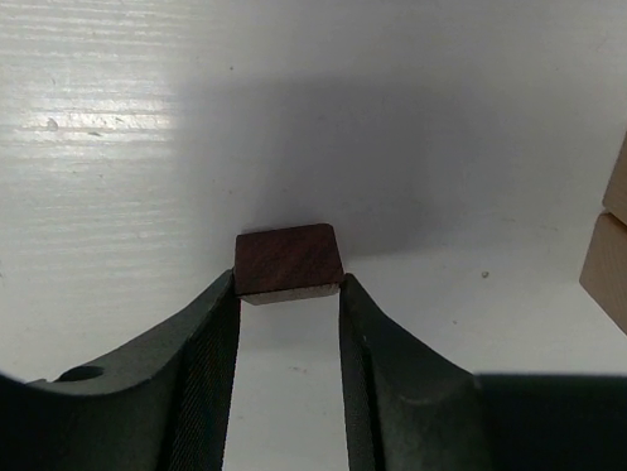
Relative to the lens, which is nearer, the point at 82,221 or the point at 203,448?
the point at 203,448

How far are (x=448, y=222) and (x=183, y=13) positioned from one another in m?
0.099

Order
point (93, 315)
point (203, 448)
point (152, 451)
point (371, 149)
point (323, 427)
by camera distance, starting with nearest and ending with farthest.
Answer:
point (152, 451) < point (203, 448) < point (371, 149) < point (93, 315) < point (323, 427)

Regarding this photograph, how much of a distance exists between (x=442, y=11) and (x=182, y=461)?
0.383 ft

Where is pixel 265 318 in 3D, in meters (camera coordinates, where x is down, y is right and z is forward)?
(0.029, -0.017, 0.174)

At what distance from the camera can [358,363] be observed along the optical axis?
0.091 metres

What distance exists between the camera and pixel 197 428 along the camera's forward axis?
93 mm

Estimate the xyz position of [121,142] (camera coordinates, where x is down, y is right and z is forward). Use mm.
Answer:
(-26, -53, 134)

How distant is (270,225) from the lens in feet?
0.502

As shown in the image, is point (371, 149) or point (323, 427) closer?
point (371, 149)

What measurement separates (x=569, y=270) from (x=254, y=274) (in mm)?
115

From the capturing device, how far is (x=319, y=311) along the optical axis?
0.174m

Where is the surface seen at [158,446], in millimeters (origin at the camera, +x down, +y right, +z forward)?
(30, -22, 70)

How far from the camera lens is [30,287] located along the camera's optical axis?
15.6cm

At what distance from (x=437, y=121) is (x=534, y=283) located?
76 millimetres

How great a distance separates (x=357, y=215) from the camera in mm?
154

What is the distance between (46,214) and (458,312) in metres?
0.141

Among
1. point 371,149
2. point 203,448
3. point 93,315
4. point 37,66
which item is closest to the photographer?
point 203,448

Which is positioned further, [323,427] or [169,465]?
[323,427]

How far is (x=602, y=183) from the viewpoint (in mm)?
158

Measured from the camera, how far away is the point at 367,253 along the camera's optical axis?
16.3cm

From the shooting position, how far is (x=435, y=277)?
0.562 ft

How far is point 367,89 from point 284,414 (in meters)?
0.135
